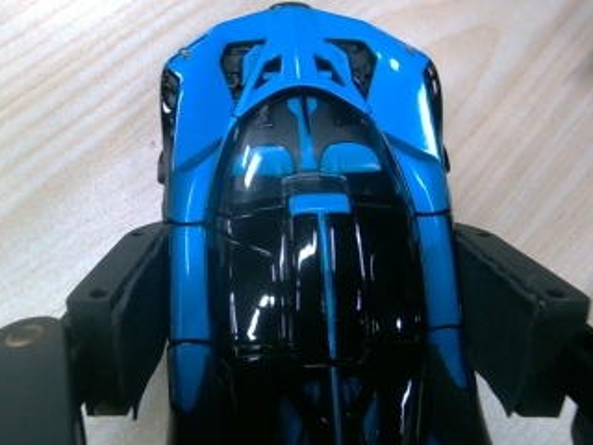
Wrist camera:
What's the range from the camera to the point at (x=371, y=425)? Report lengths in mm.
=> 73 millimetres
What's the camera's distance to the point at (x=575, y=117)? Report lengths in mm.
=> 131 millimetres
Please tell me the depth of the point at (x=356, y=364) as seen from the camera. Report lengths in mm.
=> 72 millimetres
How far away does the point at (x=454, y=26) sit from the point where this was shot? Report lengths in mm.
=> 133 millimetres
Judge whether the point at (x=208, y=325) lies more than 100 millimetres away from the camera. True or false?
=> False
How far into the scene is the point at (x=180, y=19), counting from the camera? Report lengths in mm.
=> 122 millimetres
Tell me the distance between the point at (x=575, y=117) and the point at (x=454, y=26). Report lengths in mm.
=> 47 millimetres
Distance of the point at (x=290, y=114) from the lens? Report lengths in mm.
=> 83 millimetres
